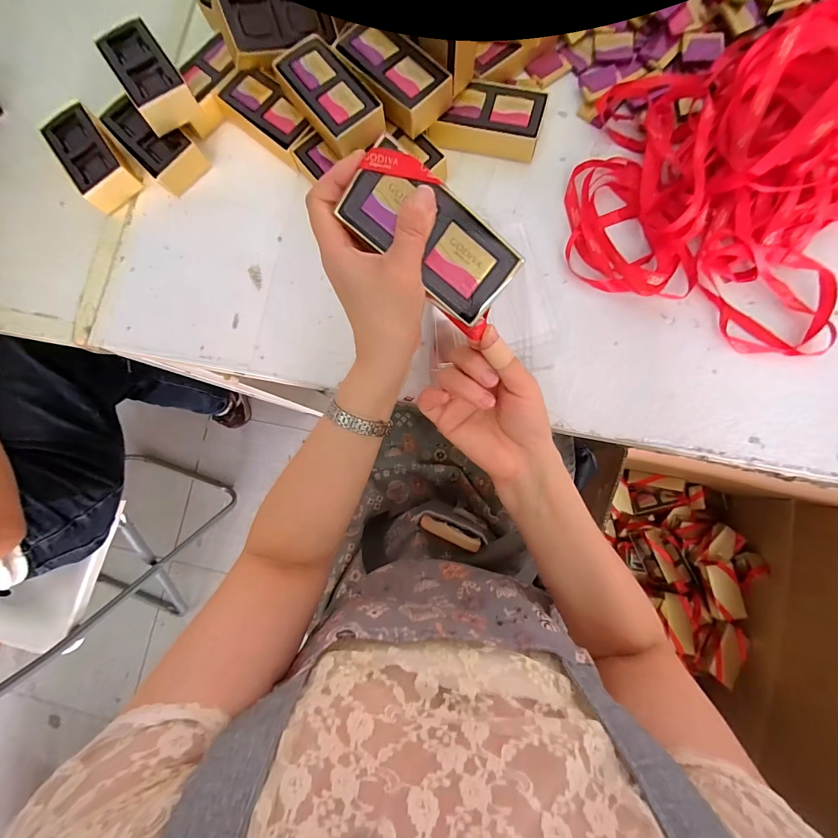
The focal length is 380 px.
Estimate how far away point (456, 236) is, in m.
0.239
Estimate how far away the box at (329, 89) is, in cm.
37.6
